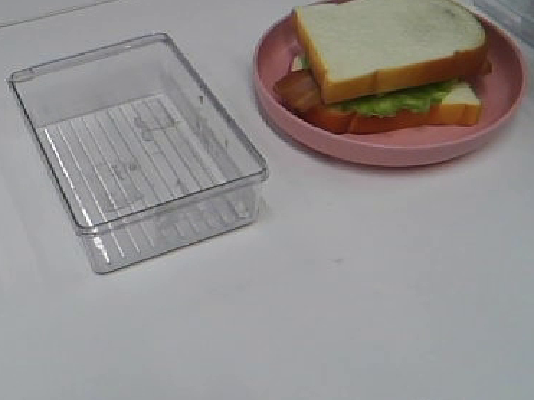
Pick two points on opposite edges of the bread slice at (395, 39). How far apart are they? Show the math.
True span ≈ 13.3 cm
Opposite edges: (309, 56), (480, 24)
Span in pixels = √((480 - 309)² + (56 - 24)²) = 174 px
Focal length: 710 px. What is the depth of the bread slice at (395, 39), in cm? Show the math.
Distance = focal length · true span / span in pixels = 710 · 13.3 / 174 = 54.3 cm
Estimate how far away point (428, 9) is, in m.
0.559
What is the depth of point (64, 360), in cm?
43.0
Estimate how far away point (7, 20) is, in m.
0.690
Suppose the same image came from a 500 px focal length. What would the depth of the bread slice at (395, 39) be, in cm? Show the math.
Distance = focal length · true span / span in pixels = 500 · 13.3 / 174 = 38.2 cm
